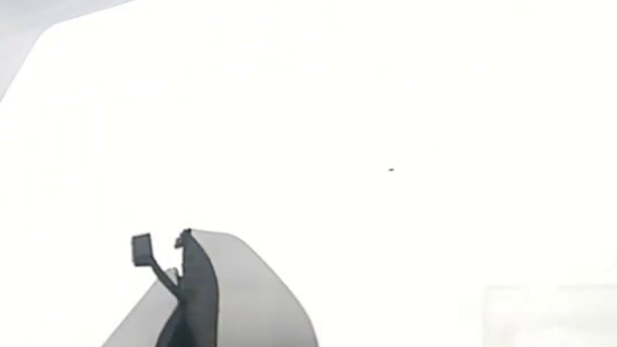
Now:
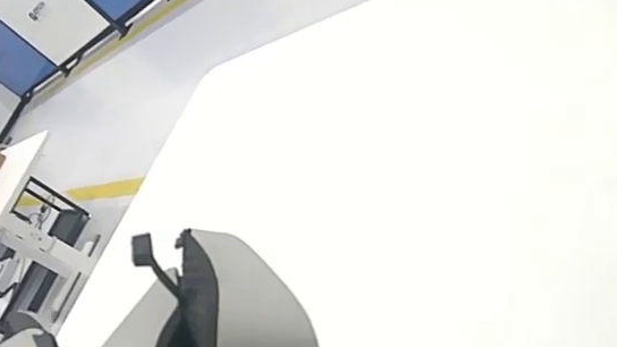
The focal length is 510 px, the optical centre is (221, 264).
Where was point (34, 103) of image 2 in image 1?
out of view
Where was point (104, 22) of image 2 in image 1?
out of view
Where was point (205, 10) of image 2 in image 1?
out of view
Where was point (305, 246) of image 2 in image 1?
[127, 210]
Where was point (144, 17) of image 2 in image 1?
out of view
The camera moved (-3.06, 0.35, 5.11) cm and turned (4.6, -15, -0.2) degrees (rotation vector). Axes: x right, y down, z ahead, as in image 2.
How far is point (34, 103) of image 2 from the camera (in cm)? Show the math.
In image 1: out of view, so can't triangulate
Depth ≈ 516.7 cm
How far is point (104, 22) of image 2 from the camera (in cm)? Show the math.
In image 1: out of view, so can't triangulate
Depth ≈ 404.4 cm
